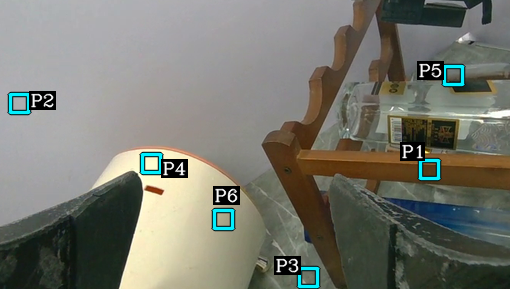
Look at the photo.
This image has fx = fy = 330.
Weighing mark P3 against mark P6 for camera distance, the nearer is mark P6.
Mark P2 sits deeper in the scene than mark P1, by 23.0 centimeters.
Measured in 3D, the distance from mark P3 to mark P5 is 43.4 centimeters.
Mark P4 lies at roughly 38.4 centimeters from the camera.
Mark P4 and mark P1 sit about 28.6 centimeters from each other.
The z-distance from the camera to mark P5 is 59.1 centimeters.
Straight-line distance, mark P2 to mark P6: 34.9 centimeters.
